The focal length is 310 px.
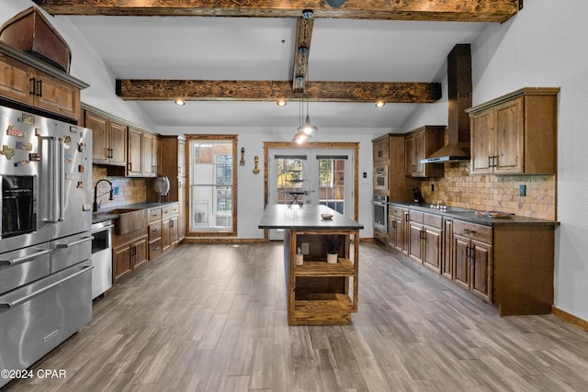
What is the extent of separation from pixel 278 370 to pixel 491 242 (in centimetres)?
235

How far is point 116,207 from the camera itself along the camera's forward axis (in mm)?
4773

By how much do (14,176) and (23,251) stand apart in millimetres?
494

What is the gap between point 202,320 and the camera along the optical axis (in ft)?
9.50

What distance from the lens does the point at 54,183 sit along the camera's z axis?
2.31 m

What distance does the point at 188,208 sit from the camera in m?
6.65

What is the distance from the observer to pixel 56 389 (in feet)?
6.35

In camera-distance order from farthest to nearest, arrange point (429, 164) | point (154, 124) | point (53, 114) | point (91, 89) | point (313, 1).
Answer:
1. point (154, 124)
2. point (429, 164)
3. point (91, 89)
4. point (313, 1)
5. point (53, 114)

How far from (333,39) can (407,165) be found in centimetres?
273

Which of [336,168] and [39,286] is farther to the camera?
[336,168]

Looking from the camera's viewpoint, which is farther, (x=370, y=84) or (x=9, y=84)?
(x=370, y=84)

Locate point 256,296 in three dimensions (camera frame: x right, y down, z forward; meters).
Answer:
(-0.42, 1.14, 3.54)

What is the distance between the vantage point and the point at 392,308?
10.5ft

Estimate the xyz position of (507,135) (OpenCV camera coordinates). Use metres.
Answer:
(2.22, -0.63, 3.25)

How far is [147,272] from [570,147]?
17.1 feet

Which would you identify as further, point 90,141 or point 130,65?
point 130,65

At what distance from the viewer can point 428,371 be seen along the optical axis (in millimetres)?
2119

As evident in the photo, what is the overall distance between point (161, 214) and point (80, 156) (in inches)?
104

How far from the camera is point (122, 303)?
332cm

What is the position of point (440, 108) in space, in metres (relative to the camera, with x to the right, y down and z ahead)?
(2.44, -1.46, 5.20)

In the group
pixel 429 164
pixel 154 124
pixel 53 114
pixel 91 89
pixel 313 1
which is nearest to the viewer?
pixel 53 114

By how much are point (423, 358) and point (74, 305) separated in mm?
2758

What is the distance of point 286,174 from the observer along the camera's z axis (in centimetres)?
682
